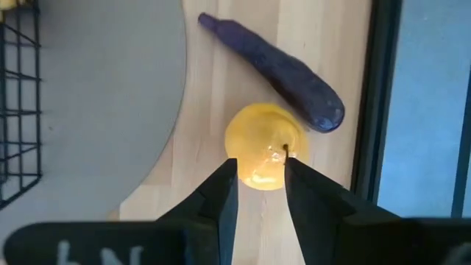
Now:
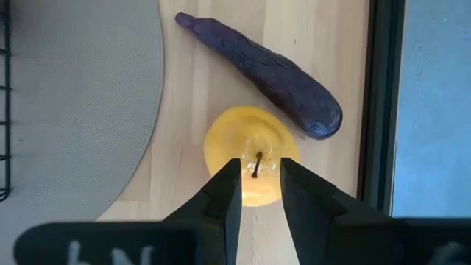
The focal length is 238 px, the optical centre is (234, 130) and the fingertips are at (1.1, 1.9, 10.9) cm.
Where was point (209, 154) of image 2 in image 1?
[230, 146]
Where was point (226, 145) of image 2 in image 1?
[250, 138]
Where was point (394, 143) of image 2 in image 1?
[385, 137]
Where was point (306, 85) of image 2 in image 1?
[316, 85]
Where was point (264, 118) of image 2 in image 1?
[283, 114]
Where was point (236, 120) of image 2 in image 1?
[257, 115]
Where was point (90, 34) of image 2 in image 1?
[116, 30]
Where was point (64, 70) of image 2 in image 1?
[92, 64]
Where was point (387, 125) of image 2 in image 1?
[380, 121]
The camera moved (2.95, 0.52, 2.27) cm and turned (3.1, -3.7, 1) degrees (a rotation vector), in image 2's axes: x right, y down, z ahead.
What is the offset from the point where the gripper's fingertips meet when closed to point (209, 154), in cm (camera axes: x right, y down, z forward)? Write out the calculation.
Same point in image 1: (230, 146)
Lens distortion: small
With the camera's turn undone = (230, 146) rotated by (-3.1, 3.7, -1) degrees = (246, 159)
Shift in x = 246 − 209 = 37 px
Pixels from centre = 246 − 234 = 12 px
Depth = (focal length × move right − pixels from centre × move ahead) ÷ shift = (238 × 2.95 − 12 × 2.27) ÷ 37 = (702.1 − 27.24) ÷ 37 = 674.86 ÷ 37 = 18.2 cm
Right of the camera = (x − centre x) × depth ÷ focal length = (209 − 234) × 18.2 ÷ 238 = -1.9 cm
Down from the camera = (y − centre y) × depth ÷ focal length = (154 − 130) × 18.2 ÷ 238 = 1.8 cm
From the fingertips = (right, down, depth) − fingertips = (-1.9, 1.8, 18.2) − (1.1, 1.9, 10.9) = (-3.0, -0.1, 7.3) cm
Would closing now pinch that exact spot? no
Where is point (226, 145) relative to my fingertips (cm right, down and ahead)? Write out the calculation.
Same point in image 1: (250, 138)
Lens distortion: small
With the camera's turn undone = (250, 138) rotated by (-3.1, 3.7, -1) degrees = (266, 151)
Shift in x = 266 − 226 = 40 px
Pixels from centre = 266 − 234 = 32 px
Depth = (focal length × move right − pixels from centre × move ahead) ÷ shift = (238 × 2.95 − 32 × 2.27) ÷ 40 = (702.1 − 72.64) ÷ 40 = 629.46 ÷ 40 = 15.7 cm
Right of the camera = (x − centre x) × depth ÷ focal length = (226 − 234) × 15.7 ÷ 238 = -0.5 cm
Down from the camera = (y − centre y) × depth ÷ focal length = (145 − 130) × 15.7 ÷ 238 = 1.0 cm
From the fingertips = (right, down, depth) − fingertips = (-0.5, 1.0, 15.7) − (1.1, 1.9, 10.9) = (-1.6, -0.9, 4.8) cm
Would closing now pinch that exact spot? no
